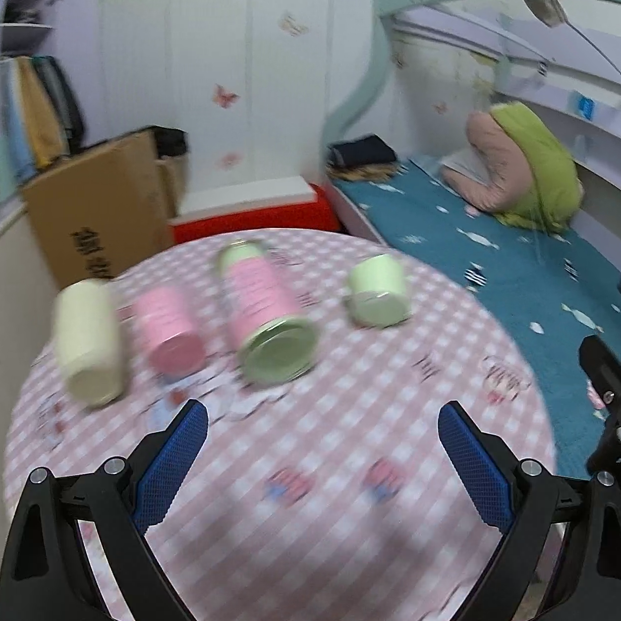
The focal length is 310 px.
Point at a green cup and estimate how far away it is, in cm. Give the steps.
Position in the image: (378, 301)
Edges: (369, 258), (383, 327)
Span in the image = sqrt((383 - 369)^2 + (327 - 258)^2) = 70 px
Actual span: about 6.7 cm
Depth = focal length * actual span / span in the image = 310 * 6.7 / 70 = 29.7 cm
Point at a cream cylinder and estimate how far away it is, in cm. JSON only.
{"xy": [87, 332], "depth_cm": 20.2}
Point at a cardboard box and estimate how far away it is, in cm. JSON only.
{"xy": [98, 211], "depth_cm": 72.1}
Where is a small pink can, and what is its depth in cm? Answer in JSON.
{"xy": [172, 343], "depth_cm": 22.2}
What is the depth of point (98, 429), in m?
0.206
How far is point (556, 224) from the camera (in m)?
1.054
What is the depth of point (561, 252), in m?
1.010
